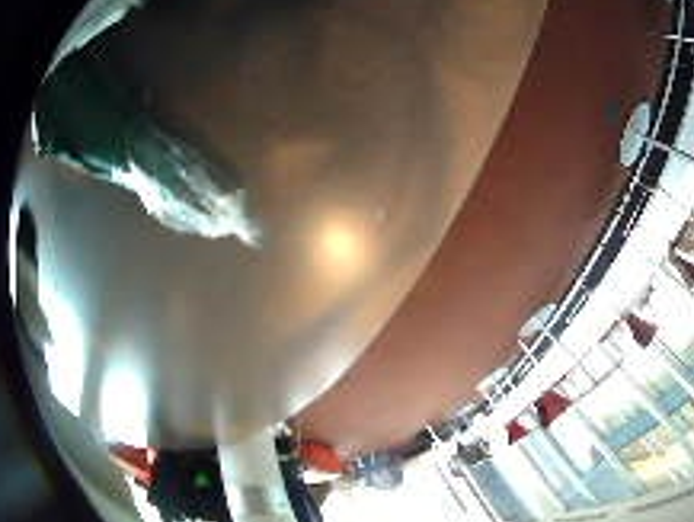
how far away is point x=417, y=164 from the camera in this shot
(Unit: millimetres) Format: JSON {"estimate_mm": 89}
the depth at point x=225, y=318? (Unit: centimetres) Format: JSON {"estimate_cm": 12.4}
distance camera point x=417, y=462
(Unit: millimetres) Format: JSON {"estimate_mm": 3639}
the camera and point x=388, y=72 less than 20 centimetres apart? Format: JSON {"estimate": true}
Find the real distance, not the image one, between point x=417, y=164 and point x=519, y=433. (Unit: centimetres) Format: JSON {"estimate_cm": 421.2}
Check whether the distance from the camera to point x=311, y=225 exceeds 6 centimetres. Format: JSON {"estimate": true}
